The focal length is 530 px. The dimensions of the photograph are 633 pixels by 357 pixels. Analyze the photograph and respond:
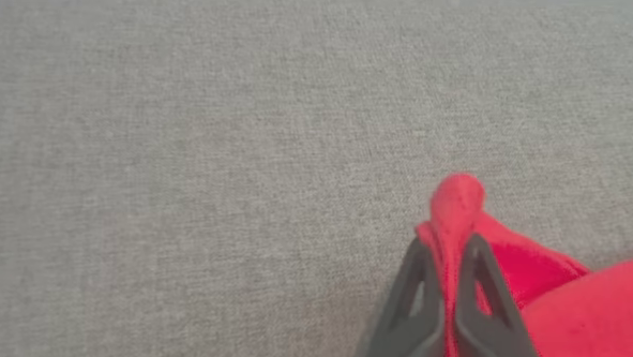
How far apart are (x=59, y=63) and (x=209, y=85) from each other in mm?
45

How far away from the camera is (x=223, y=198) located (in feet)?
0.558

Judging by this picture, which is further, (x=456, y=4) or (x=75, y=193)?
(x=456, y=4)

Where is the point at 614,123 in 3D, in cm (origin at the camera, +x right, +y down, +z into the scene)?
(12.1, -2.4, 19.5)

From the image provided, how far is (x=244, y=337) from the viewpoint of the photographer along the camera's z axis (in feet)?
0.488

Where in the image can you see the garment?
[456, 204]

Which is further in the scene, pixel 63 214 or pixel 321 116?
pixel 321 116

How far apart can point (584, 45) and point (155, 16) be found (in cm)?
17.6

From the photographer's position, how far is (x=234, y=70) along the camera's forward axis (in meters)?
0.197

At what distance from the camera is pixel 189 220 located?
0.544 feet

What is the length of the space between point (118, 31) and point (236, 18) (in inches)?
1.54

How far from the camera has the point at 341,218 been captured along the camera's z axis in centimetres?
16.8

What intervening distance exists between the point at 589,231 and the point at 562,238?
1.2cm

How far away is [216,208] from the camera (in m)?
0.168

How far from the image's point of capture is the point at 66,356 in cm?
14.6

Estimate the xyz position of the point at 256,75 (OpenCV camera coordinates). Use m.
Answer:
(-0.020, -0.036, 0.197)

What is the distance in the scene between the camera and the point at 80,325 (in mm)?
150

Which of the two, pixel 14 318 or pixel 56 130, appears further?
pixel 56 130
